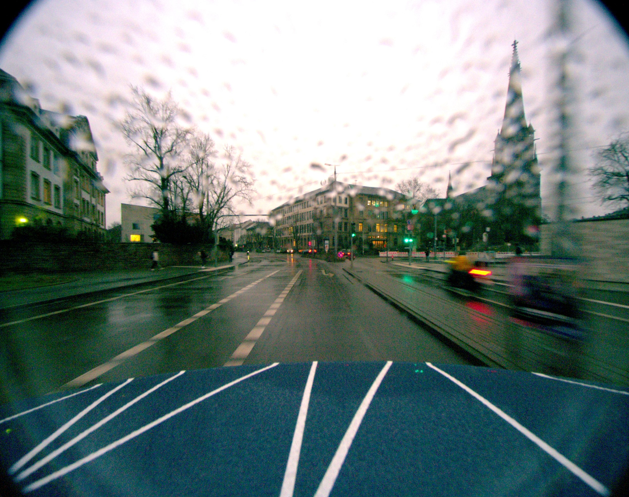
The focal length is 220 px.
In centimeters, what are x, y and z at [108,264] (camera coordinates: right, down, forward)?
(-1663, 105, 1771)

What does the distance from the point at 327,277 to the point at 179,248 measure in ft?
59.9

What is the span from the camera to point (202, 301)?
25.1 ft

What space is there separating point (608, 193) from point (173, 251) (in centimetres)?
6111

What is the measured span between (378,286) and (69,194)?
4449cm

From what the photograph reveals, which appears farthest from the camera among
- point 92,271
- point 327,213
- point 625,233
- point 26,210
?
point 327,213

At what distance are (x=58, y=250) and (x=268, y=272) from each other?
1453cm

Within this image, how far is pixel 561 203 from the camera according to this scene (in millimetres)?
2365

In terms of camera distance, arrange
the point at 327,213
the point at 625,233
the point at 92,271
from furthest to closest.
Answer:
the point at 327,213 → the point at 92,271 → the point at 625,233

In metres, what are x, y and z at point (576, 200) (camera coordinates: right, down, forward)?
(2.68, -0.52, 2.28)

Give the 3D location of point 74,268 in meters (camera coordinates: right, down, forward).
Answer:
(-17.60, 1.30, 16.14)

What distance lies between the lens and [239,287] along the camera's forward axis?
10090mm

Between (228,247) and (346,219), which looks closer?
(228,247)

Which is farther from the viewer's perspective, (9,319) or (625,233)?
(625,233)

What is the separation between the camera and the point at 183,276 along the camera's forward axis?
1487cm

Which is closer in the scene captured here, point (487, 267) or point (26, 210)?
point (487, 267)

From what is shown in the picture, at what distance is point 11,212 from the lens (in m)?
21.1

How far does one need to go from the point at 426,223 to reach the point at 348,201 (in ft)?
84.7

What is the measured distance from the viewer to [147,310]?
6718mm

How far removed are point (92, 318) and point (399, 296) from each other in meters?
8.83

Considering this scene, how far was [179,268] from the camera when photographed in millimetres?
20969

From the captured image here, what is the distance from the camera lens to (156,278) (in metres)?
13.8

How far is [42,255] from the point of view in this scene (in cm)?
1487
